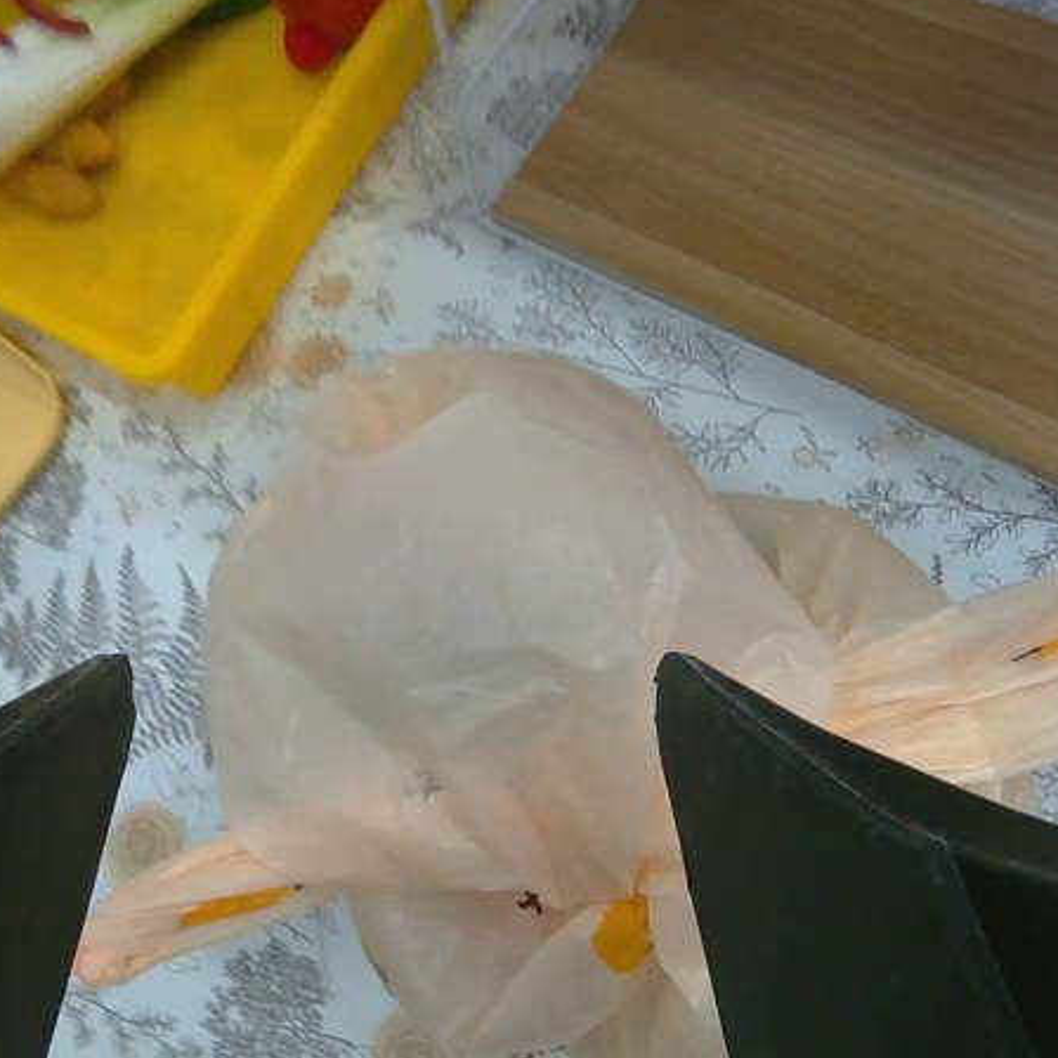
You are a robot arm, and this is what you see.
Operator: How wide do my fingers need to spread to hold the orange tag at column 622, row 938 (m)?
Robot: 0.013 meters.
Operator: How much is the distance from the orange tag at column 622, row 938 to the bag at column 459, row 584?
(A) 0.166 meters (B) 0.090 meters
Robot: B
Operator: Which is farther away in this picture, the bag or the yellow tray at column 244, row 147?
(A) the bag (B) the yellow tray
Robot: B
